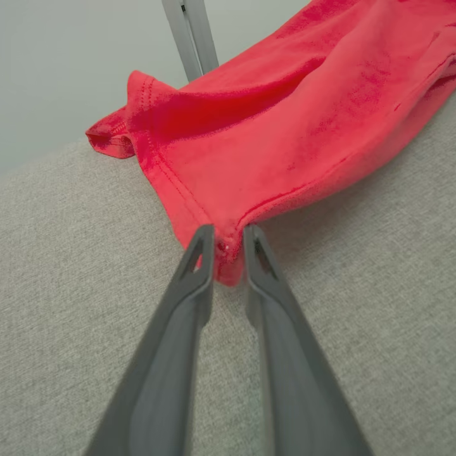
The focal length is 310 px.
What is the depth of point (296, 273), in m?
0.153
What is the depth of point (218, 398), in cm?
12.6
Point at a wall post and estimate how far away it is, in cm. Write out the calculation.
Location: (191, 37)
Endpoints: (174, 41), (210, 29)
Size in the image = √((210 − 174)² + (41 − 29)²) = 38 px
Physical size ≈ 7.6 cm
Depth = focal length × physical size / size in the image = 310 × 7.6 / 38 = 62.0 cm
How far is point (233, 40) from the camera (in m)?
0.638
